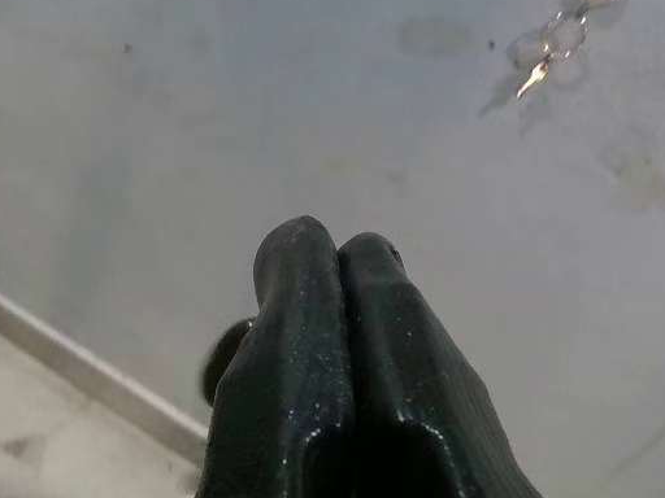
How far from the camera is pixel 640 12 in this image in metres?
0.549

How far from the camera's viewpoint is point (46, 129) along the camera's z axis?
0.800m

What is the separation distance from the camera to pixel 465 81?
0.617 m

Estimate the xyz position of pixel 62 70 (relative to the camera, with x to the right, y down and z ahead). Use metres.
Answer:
(-0.410, -0.272, 0.774)

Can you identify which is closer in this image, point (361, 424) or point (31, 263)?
point (361, 424)

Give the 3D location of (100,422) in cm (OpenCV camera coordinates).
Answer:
(-42.1, 31.5, 93.2)

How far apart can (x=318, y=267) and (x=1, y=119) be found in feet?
3.041

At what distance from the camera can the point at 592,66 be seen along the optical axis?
57.9 centimetres

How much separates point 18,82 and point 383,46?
1.881 ft

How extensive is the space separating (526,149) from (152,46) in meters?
0.533

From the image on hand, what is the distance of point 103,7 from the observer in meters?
0.747

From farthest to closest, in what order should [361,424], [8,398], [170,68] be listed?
[8,398]
[170,68]
[361,424]

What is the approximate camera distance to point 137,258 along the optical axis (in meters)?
0.832

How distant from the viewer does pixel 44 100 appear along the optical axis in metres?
0.789

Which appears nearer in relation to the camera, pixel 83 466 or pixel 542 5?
pixel 542 5

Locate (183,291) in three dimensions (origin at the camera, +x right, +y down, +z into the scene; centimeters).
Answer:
(-23.8, 6.8, 83.1)

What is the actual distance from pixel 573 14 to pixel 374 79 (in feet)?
0.720

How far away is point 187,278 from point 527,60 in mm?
560

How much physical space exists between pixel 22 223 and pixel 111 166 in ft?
0.704

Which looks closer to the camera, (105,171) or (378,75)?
(378,75)

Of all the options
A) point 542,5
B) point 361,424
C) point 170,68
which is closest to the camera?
point 361,424

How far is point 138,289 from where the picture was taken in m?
0.853

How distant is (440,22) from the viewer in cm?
60.1
